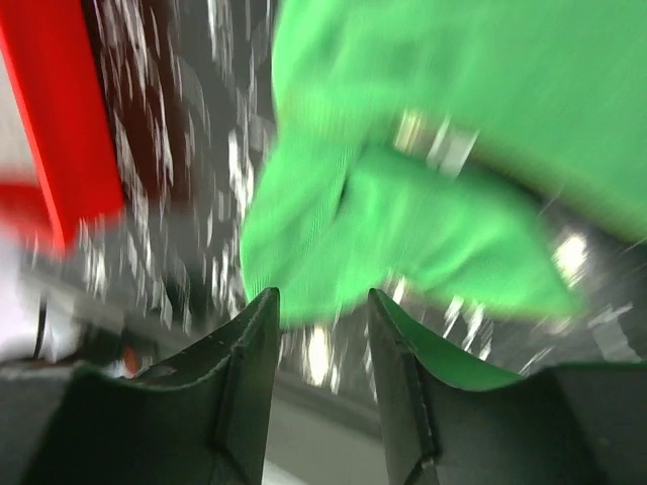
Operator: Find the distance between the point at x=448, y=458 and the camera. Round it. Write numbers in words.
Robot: six centimetres
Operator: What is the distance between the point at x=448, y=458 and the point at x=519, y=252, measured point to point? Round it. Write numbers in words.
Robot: eighteen centimetres
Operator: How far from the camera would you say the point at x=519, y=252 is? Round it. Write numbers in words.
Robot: twenty-one centimetres
